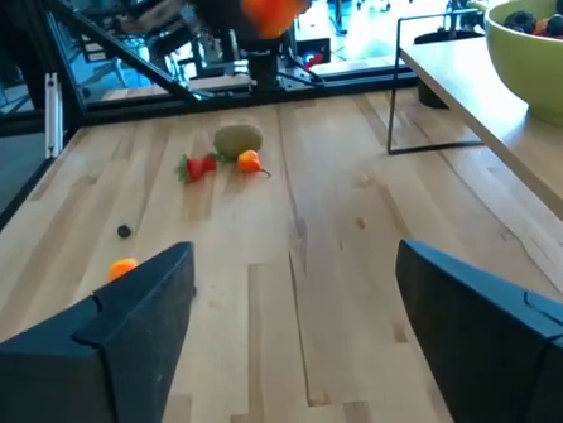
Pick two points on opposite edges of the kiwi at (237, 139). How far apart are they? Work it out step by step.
Actual span ≈ 6.7 cm
Endpoints: (216, 148), (259, 130)
Span in the image = √((259 − 216)² + (148 − 130)²) = 47 px
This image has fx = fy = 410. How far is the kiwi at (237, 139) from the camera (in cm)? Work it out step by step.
Depth = focal length × actual span / span in the image = 410 × 6.7 / 47 = 58.4 cm
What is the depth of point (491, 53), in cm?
29.6
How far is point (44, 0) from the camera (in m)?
0.642
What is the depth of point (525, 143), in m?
0.282
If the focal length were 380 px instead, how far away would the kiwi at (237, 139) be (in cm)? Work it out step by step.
Depth = focal length × actual span / span in the image = 380 × 6.7 / 47 = 54.2 cm
